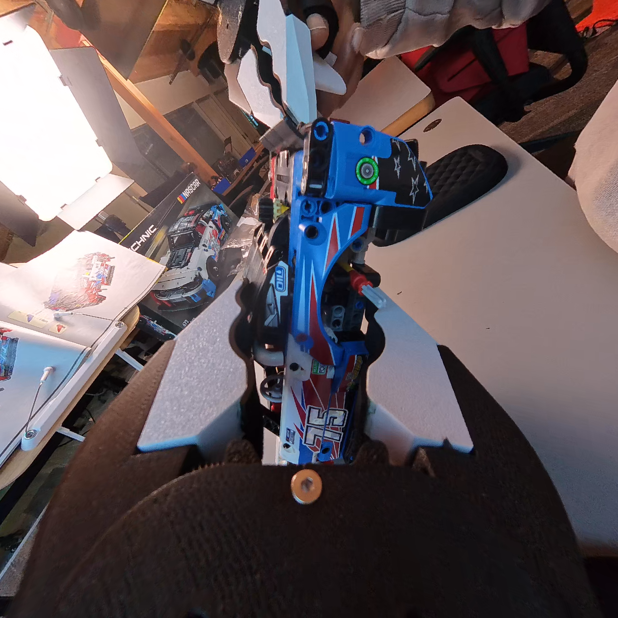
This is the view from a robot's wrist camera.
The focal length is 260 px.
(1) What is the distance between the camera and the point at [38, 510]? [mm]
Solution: around 2583 millimetres
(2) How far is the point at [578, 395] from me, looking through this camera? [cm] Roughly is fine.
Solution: around 16 centimetres
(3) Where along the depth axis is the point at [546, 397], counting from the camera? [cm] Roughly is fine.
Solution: around 17 centimetres
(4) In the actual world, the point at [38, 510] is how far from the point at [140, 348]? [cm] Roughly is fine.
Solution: around 225 centimetres
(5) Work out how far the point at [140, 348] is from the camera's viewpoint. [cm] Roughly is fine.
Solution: around 204 centimetres
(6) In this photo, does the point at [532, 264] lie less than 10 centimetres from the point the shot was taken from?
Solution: no
